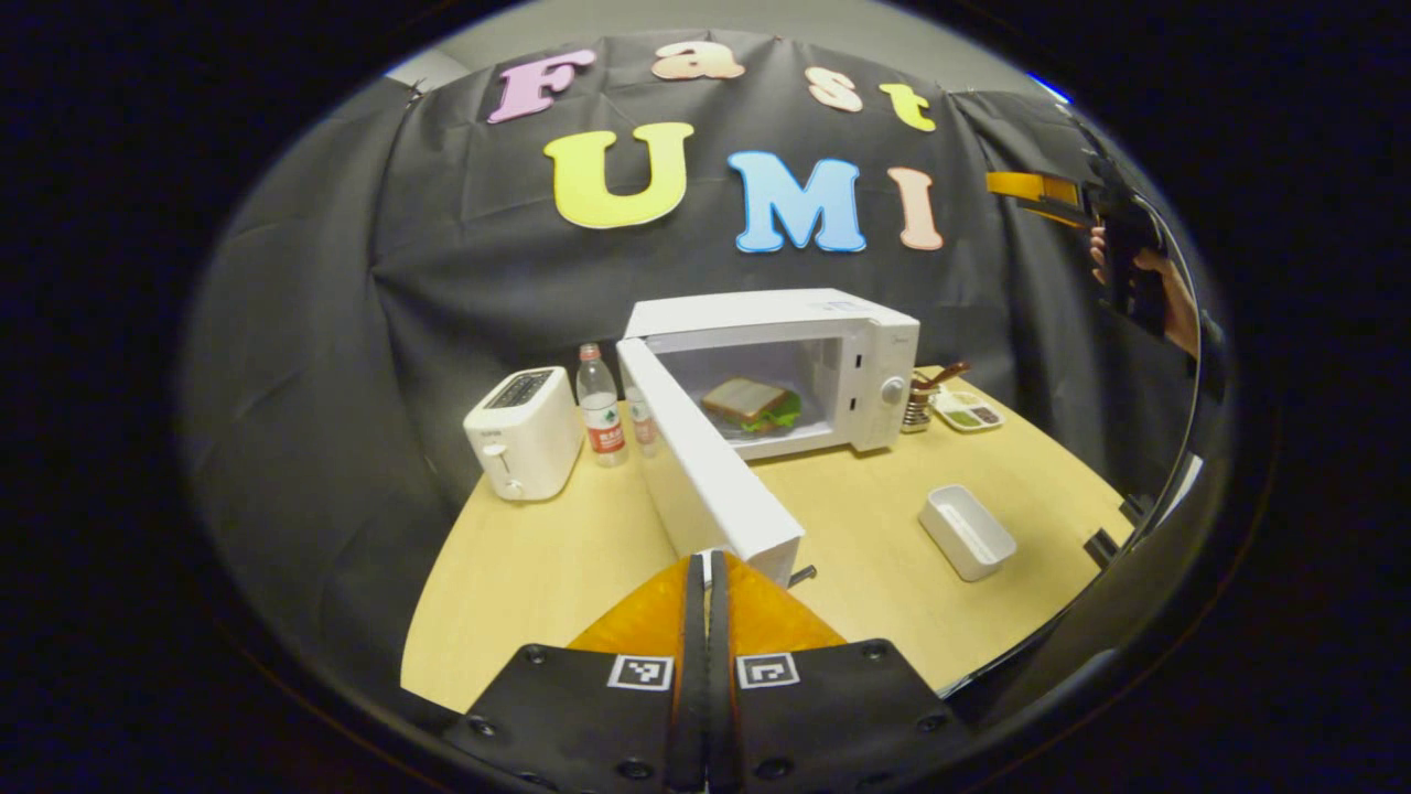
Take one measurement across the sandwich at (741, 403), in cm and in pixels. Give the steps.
True size ~ 16.9 cm
Edge pixels: (706, 393), (795, 418)
Size in the image = sqrt((795 - 706)**2 + (418 - 393)**2) = 92 px
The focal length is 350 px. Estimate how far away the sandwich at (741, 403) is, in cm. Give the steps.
Depth = focal length * true size / size in the image = 350 * 16.9 / 92 = 64.3 cm
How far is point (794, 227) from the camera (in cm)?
76.5
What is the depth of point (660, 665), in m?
0.06
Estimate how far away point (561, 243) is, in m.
0.67
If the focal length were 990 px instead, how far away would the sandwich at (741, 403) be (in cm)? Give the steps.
Depth = focal length * true size / size in the image = 990 * 16.9 / 92 = 181.9 cm
